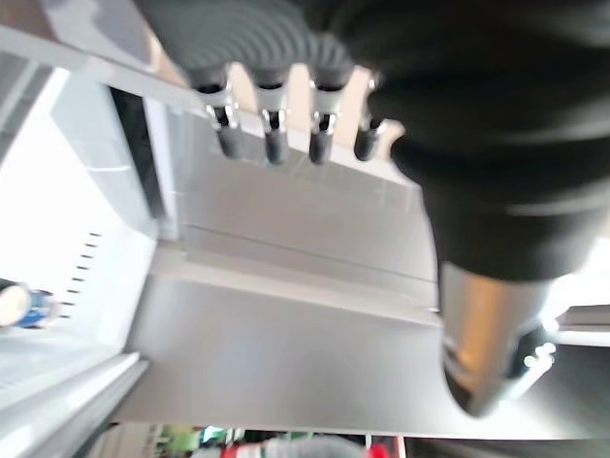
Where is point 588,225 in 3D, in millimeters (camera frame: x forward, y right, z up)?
(60, 56, 1)

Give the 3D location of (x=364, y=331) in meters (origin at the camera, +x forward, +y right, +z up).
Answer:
(0.976, 0.194, -0.337)

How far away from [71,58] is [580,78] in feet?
0.86

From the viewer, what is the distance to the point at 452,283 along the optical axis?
0.281ft

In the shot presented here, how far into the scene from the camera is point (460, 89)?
0.174 ft

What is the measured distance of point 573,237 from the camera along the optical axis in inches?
2.41

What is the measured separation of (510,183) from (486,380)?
0.261ft

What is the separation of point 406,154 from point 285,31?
1.61 inches

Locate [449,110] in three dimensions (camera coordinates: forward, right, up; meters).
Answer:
(0.056, 0.026, 0.021)

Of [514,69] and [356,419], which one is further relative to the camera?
[356,419]

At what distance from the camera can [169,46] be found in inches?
3.35

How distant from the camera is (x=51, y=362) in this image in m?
0.35

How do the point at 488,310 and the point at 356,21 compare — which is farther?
the point at 488,310

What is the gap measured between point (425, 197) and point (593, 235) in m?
0.03

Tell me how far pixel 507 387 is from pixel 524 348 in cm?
2.6

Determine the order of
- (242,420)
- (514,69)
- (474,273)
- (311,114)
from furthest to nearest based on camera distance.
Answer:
(242,420), (311,114), (474,273), (514,69)

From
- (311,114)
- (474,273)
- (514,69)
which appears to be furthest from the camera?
(311,114)

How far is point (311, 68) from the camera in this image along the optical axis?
0.12m

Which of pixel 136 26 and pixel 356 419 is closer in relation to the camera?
pixel 136 26

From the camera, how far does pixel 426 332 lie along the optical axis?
3.442 ft

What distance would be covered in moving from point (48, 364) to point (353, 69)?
433mm

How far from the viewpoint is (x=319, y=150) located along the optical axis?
18.8 cm

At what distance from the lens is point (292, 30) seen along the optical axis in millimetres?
75
